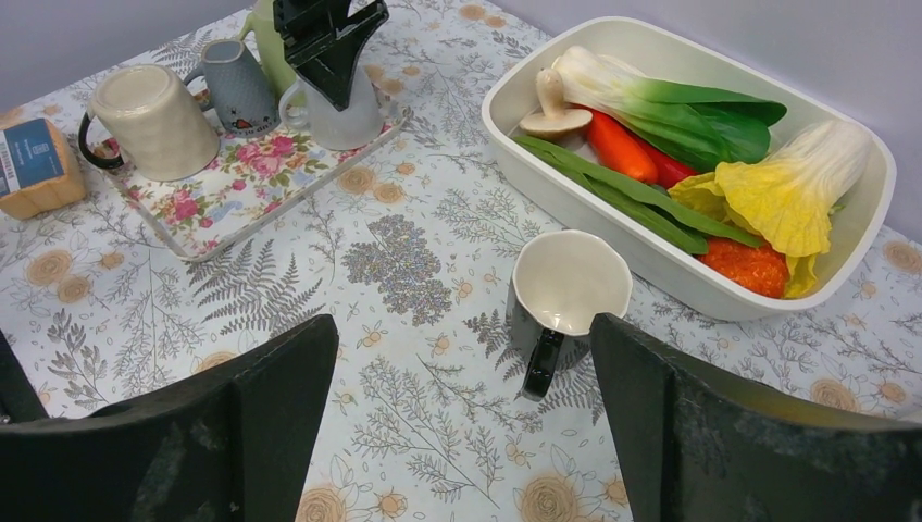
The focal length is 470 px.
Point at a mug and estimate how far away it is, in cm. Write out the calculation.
Position in the image: (142, 103)
Edge pixels: (140, 173), (166, 67)
Span in the image = sqrt((166 - 140)^2 + (173 - 67)^2) = 109 px
Real span ≈ 11.2 cm
Depth = focal length * real span / span in the image = 470 * 11.2 / 109 = 48.3 cm
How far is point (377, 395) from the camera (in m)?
0.393
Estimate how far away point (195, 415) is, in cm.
7.4
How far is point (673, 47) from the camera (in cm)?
53.4
